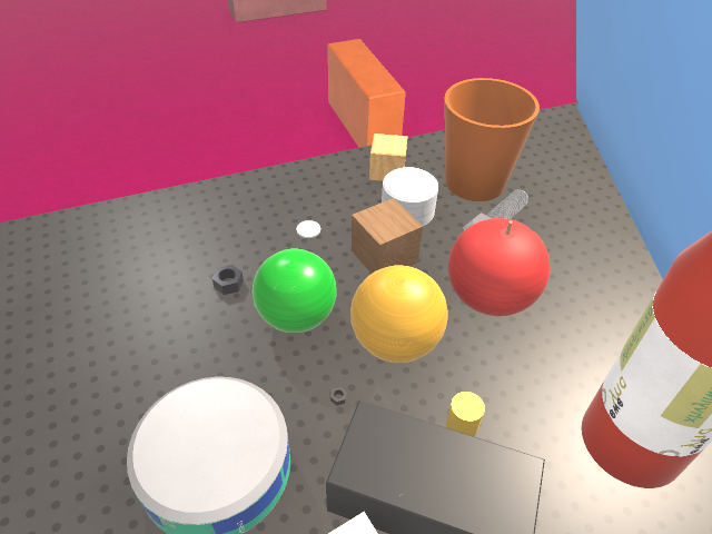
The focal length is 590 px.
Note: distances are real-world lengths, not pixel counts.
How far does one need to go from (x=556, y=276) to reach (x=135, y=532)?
33.3 centimetres

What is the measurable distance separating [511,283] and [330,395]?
0.14 meters

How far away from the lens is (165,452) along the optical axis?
0.31 m

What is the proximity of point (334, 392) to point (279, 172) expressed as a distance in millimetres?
238

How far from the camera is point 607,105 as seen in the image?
1.668ft

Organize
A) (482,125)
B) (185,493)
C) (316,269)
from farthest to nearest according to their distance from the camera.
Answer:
(482,125)
(316,269)
(185,493)

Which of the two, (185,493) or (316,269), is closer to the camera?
(185,493)

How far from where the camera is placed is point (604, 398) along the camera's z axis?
12.92 inches

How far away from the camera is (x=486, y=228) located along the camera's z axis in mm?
395

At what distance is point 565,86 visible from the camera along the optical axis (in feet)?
7.42

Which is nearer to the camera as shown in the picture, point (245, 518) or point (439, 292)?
point (245, 518)

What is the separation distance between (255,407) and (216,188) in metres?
0.25

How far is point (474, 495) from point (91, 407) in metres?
0.24

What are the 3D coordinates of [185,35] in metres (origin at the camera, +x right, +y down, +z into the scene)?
(-0.727, -0.987, 2.499)

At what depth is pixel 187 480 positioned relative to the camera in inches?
11.77

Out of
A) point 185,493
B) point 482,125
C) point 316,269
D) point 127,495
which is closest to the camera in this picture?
point 185,493

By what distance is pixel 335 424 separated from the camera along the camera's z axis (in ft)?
1.18

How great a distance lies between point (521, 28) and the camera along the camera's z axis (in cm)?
261.0

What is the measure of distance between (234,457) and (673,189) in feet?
1.07

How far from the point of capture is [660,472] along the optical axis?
32.2cm

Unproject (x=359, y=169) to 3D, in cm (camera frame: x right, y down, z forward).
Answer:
(0.4, -9.0, 54.0)

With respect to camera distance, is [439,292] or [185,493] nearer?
[185,493]

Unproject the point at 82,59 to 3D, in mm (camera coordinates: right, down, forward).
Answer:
(-1085, -824, 2333)
